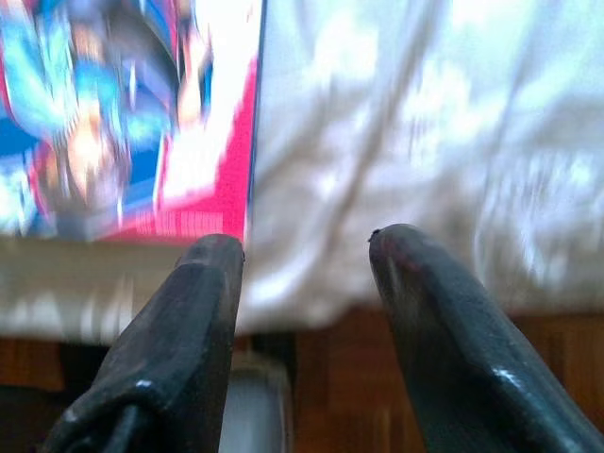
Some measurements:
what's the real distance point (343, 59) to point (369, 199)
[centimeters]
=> 9.8 centimeters
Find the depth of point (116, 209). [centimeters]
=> 23.9 centimeters
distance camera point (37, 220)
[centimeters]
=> 23.2 centimeters
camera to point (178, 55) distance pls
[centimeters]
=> 24.3 centimeters
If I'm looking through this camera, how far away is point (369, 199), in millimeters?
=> 271 millimeters
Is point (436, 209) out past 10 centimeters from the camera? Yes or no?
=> yes
